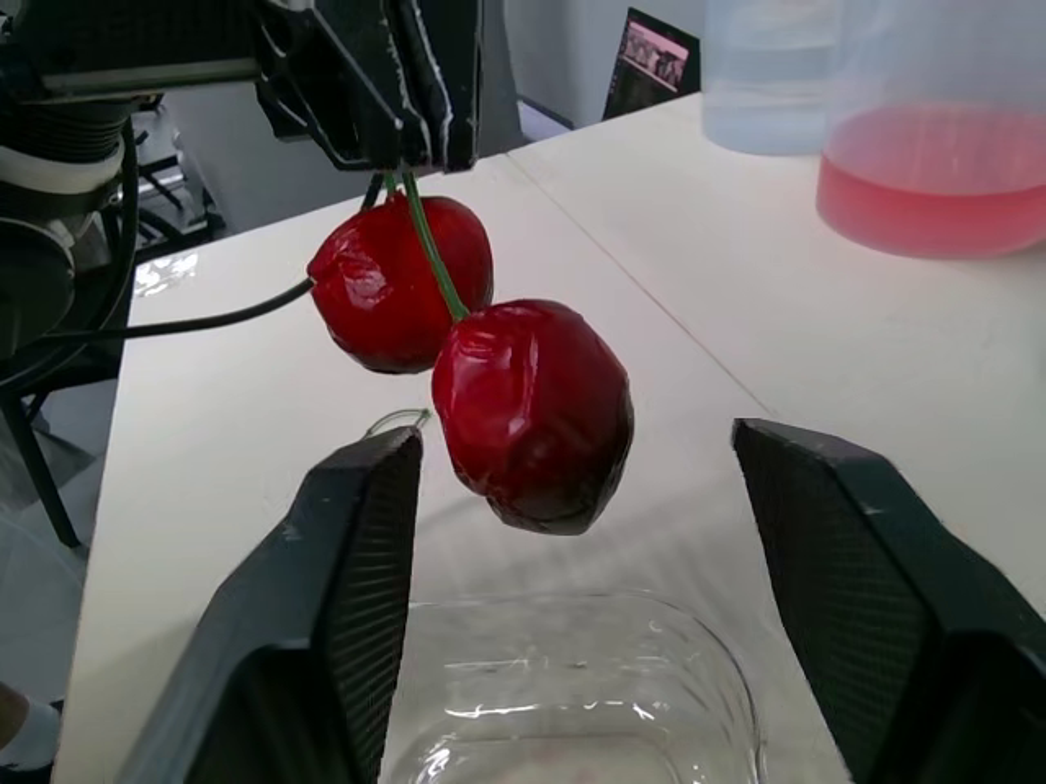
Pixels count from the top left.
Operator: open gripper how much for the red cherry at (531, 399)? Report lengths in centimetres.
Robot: 2.7 cm.
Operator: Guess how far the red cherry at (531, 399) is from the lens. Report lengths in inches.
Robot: 3.2 in.
